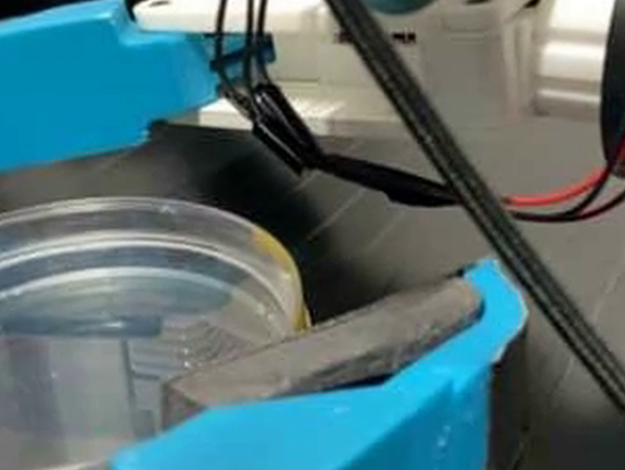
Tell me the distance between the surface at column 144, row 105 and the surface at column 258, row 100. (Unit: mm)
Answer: 53 mm
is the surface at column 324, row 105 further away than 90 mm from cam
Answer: yes
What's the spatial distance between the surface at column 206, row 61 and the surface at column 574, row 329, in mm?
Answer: 129 mm
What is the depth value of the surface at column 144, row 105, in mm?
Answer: 215 mm
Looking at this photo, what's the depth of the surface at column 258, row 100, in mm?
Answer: 170 mm
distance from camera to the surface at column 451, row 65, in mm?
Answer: 177 mm
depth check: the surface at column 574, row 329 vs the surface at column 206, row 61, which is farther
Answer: the surface at column 206, row 61
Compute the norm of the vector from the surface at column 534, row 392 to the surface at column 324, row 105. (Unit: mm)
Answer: 75 mm
